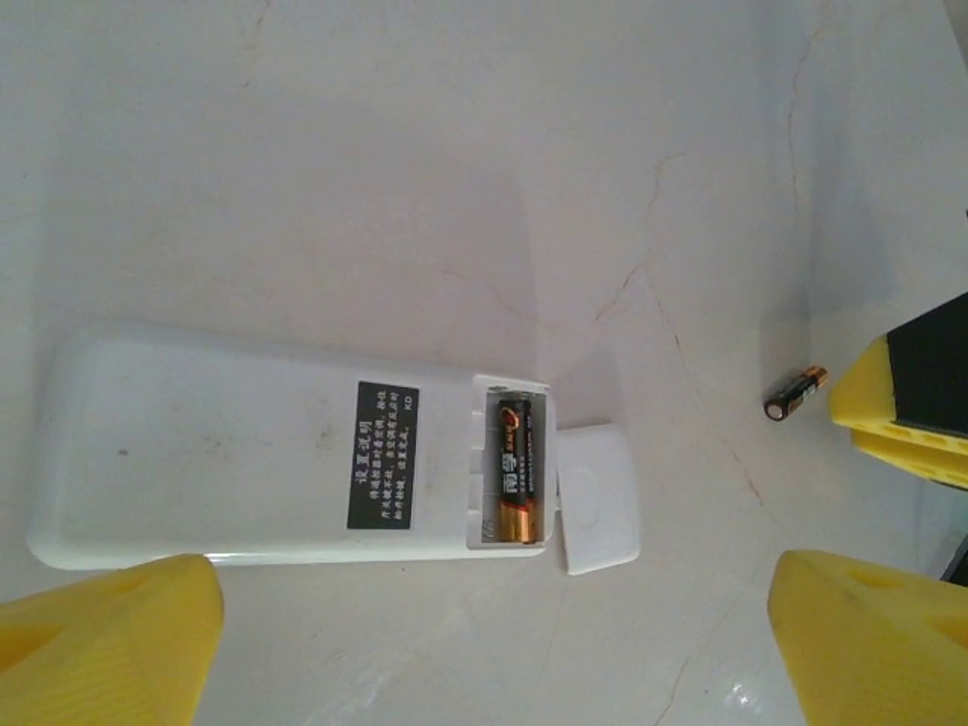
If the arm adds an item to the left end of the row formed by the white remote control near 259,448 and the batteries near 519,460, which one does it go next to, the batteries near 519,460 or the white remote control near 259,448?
The white remote control
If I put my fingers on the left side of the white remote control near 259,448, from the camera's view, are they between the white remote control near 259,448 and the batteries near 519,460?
No
